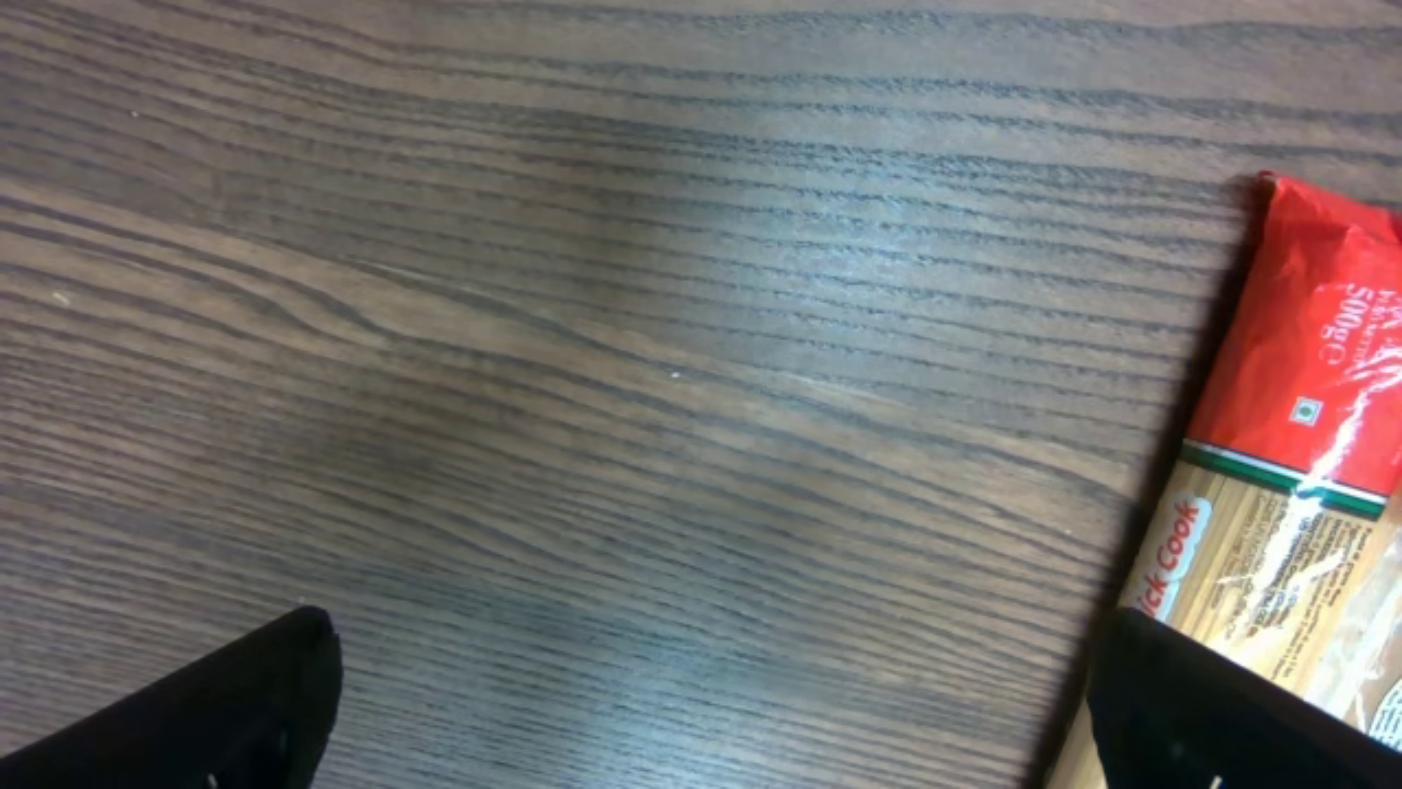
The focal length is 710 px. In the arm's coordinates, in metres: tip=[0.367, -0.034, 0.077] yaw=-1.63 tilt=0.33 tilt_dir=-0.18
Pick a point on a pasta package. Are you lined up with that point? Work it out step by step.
Pasta package: pixel (1267, 566)
Going straight down, the gripper lands at: (687, 486)
Offset right in the picture ≈ 0.137 m
Offset up in the picture ≈ -0.013 m
Picture right, in the arm's axes = (cos(yaw), sin(yaw)) = (cos(-1.63), sin(-1.63)) = (-0.059, -0.998)
Picture up, in the arm's axes = (-sin(yaw), cos(yaw)) = (0.998, -0.059)
Move = offset right · picture right + offset up · picture up = 0.137 · (-0.059, -0.998) + (-0.013) · (0.998, -0.059) = (-0.021, -0.136) m
New position = tip + move = (0.367, -0.034) + (-0.021, -0.136) = (0.346, -0.170) m
Distance to move = √((-0.021)² + (-0.136)²) = 0.138 m
Lined up (within 0.02 m)? 0.138 ≥ 0.02, so no
